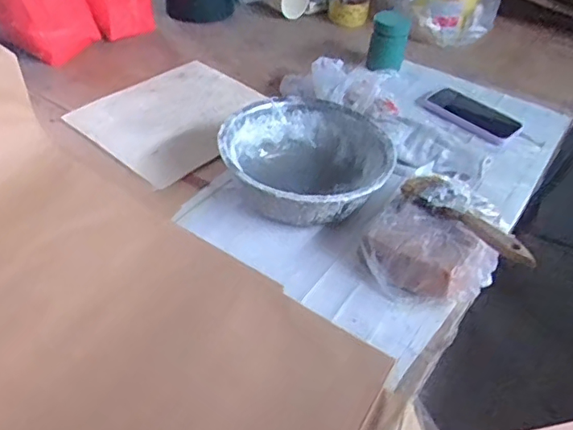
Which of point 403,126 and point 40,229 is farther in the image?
point 403,126

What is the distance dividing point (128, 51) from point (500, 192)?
27.37 inches

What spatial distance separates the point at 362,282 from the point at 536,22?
788 millimetres

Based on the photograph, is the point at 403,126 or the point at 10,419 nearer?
the point at 10,419

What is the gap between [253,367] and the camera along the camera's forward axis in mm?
529

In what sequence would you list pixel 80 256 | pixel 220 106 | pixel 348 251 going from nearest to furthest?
pixel 80 256, pixel 348 251, pixel 220 106

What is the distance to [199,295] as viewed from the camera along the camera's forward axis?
22.47 inches

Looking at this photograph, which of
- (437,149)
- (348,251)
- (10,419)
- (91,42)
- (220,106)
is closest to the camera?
(10,419)

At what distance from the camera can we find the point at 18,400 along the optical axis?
45.0 centimetres

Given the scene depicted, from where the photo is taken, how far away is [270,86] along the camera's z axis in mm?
991

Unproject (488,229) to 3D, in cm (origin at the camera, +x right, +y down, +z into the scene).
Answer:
(21.6, 1.5, 60.5)

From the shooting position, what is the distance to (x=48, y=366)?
0.48m

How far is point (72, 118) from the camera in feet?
2.75

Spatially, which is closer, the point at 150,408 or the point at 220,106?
the point at 150,408

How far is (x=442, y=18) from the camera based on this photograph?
3.580 feet

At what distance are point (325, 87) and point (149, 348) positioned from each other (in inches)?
21.52

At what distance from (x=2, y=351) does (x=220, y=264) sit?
0.23 meters

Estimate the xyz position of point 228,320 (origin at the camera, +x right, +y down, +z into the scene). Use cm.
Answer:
(-5.8, 10.6, 55.7)

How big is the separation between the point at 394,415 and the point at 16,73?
1.780 ft

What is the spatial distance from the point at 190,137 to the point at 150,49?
32.4 centimetres

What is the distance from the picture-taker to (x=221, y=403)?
0.50 meters

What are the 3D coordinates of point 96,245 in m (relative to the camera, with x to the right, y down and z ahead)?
(-0.207, 0.033, 0.593)

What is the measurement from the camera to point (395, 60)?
1.09 metres
